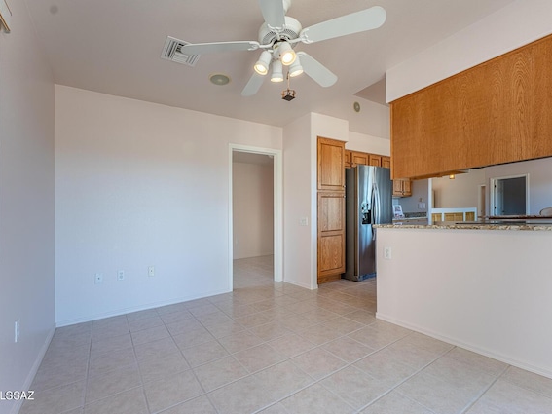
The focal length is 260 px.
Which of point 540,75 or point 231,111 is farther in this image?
point 231,111

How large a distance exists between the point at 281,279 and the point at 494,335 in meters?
2.75

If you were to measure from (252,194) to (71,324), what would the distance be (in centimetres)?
463

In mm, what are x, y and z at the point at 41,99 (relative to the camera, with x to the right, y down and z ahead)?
(-2016, -919, 2103)

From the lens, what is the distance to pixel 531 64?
191 centimetres

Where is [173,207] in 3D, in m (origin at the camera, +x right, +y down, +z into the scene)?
(-1.35, 0.01, 3.30)

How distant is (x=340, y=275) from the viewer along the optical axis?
14.7 ft

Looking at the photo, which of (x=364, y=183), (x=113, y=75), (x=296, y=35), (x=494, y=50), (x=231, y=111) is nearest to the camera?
(x=296, y=35)

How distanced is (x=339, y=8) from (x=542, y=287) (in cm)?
237

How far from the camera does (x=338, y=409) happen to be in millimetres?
1491

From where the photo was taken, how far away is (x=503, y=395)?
5.37 feet

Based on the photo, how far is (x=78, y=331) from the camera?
2443 millimetres

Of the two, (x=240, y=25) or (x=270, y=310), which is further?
(x=270, y=310)

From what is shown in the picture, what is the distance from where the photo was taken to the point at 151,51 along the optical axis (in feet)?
7.20

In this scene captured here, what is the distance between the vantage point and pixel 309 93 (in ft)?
10.3

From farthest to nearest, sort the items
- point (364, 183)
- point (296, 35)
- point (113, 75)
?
point (364, 183)
point (113, 75)
point (296, 35)

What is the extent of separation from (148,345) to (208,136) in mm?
2615

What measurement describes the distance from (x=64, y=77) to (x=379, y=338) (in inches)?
156

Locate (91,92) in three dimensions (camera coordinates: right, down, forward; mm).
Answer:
(-2097, -1299, 2803)

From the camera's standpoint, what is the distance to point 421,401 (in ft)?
5.14

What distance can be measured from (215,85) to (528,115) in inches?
106

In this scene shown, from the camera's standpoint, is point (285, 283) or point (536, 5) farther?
point (285, 283)

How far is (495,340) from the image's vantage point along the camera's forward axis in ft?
6.68
